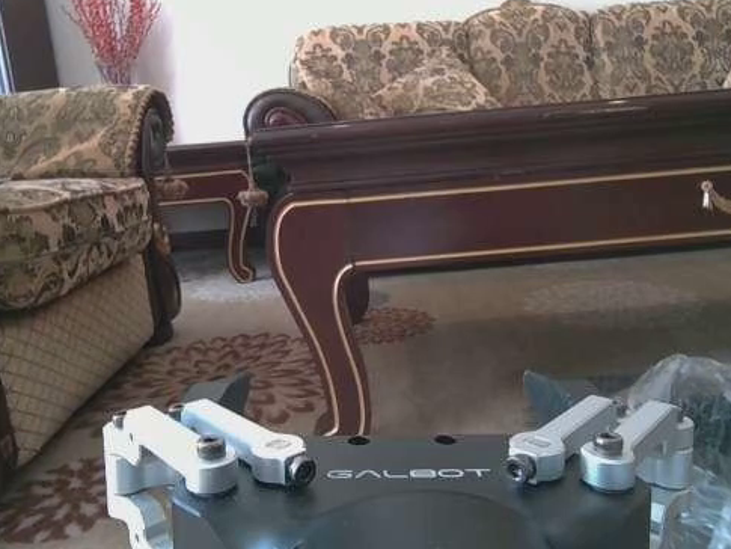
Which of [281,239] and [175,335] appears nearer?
[281,239]

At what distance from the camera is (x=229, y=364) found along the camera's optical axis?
1386 millimetres

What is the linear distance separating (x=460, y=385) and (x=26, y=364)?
763mm

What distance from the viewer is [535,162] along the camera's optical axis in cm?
82.2

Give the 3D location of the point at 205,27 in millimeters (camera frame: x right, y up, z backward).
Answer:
(-754, 1164, -2741)

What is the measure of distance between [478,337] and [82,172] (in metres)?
0.99

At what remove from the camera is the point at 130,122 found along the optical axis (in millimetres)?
1388

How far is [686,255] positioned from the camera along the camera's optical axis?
2.02 metres

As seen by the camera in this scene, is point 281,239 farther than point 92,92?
No

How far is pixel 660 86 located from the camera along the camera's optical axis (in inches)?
96.11

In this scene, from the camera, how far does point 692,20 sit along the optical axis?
245.2cm

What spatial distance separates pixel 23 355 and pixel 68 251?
0.17 meters

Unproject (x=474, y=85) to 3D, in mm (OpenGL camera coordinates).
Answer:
(438, 765, -2374)

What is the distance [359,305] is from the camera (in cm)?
156.2

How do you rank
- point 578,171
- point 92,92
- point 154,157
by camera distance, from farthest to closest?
1. point 154,157
2. point 92,92
3. point 578,171

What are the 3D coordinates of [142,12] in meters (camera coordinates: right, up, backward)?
(-1.021, 1.198, -2.648)

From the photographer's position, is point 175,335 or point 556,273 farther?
point 556,273

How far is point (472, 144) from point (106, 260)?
718 millimetres

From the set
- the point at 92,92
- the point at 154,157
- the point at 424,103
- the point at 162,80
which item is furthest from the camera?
the point at 162,80

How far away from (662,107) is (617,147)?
7.4 cm

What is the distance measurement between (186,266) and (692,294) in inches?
74.31

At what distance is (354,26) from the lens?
248.9 centimetres

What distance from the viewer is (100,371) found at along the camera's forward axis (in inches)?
46.43
